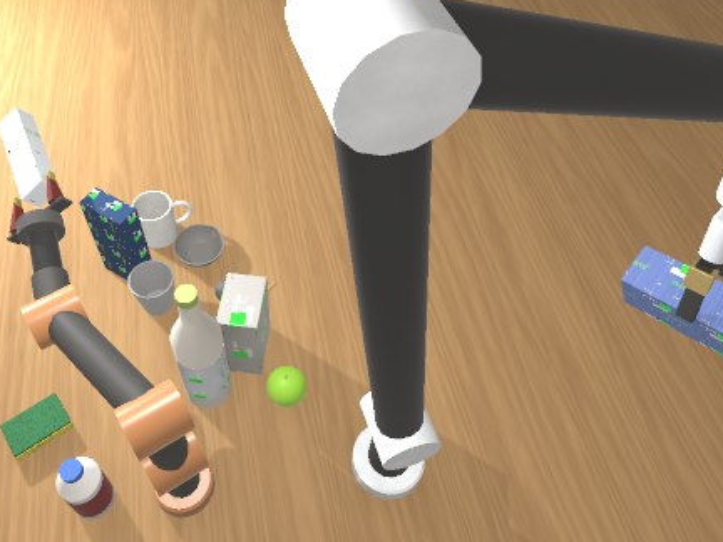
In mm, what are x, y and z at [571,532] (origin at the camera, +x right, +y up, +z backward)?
(308, -386, -1034)

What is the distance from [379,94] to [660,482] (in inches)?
38.38

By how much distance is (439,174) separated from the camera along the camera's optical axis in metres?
1.422

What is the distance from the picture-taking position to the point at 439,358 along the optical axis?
1174 mm

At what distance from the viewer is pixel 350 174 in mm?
426

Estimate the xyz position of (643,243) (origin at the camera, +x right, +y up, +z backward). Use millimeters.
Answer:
(558, 58, -1358)

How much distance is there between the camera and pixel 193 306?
0.863m

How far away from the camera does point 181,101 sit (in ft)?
4.899

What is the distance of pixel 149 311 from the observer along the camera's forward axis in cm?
115.9

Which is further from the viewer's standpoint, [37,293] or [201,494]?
[201,494]

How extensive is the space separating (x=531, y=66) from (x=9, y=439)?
3.188 ft

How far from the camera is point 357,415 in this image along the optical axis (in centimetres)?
110.2

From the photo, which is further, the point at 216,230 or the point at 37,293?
the point at 216,230

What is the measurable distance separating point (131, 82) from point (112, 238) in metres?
0.602

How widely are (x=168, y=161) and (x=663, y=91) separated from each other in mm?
1106

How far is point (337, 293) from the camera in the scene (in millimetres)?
1231
